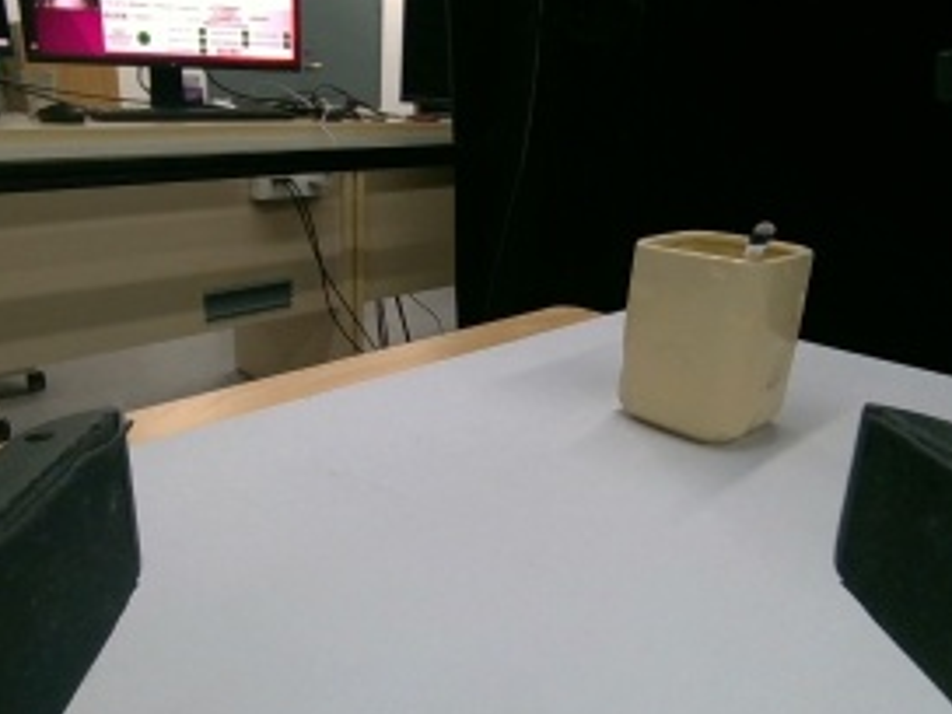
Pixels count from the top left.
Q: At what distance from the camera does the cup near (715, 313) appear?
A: 41.1 centimetres
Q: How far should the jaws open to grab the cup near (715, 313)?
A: 9.5 centimetres
